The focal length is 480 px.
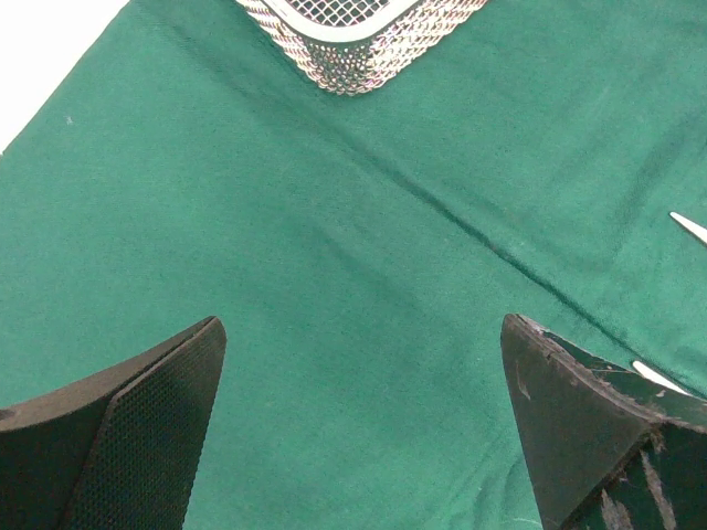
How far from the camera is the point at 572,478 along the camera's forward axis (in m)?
0.10

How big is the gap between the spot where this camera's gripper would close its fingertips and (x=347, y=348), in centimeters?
8.7

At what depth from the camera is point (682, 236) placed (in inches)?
8.89

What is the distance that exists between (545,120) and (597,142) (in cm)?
2.8

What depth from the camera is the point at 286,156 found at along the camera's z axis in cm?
24.8

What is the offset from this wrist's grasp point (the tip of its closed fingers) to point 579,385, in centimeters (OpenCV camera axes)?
(4.2, 0.5, -5.5)

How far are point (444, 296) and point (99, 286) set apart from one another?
17.6cm

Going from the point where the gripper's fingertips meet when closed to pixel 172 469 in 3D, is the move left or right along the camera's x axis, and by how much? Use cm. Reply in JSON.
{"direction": "left", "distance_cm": 4.4}

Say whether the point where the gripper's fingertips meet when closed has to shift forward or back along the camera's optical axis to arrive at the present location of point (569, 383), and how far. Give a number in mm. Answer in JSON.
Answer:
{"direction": "back", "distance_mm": 51}

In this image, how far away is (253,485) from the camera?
0.23 m

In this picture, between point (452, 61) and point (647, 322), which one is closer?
point (647, 322)

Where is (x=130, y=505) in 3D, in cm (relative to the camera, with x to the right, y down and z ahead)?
(-4.2, 4.5, 8.9)

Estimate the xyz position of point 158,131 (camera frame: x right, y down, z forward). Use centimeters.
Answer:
(-10.4, -7.1, 25.6)

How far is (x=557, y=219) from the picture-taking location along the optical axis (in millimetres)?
231

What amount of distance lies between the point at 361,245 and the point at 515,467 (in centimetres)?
12.7

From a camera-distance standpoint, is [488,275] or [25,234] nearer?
[488,275]

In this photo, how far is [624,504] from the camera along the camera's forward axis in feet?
0.26

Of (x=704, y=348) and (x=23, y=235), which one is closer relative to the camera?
(x=704, y=348)

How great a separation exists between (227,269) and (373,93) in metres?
0.12

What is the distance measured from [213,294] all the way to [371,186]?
0.10 meters

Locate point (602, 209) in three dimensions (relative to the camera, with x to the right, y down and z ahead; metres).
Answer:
(0.122, -0.027, 0.230)

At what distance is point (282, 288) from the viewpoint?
24.0cm

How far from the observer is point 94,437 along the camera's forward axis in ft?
0.25

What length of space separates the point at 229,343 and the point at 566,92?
0.21m

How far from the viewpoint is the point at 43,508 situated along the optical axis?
0.07 m
